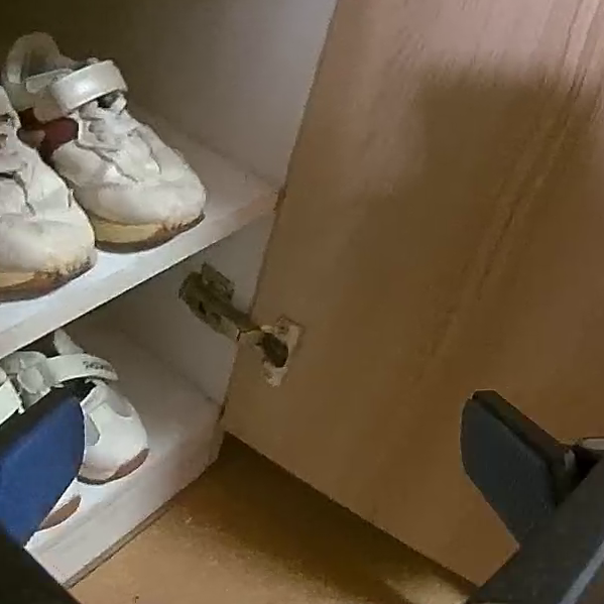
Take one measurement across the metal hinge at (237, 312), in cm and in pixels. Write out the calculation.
True span ≈ 9.8 cm
Endpoints: (193, 271), (290, 360)
Span in the image = √((290 - 193)² + (360 - 271)²) = 132 px
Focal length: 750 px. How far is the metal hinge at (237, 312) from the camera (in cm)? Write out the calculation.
Distance = focal length · true span / span in the image = 750 · 9.8 / 132 = 55.7 cm
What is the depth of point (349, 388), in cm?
52.2
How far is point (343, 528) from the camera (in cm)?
63.4
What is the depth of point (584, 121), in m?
0.36
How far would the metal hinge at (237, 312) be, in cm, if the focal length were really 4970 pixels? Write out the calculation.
Distance = focal length · true span / span in the image = 4970 · 9.8 / 132 = 369.0 cm
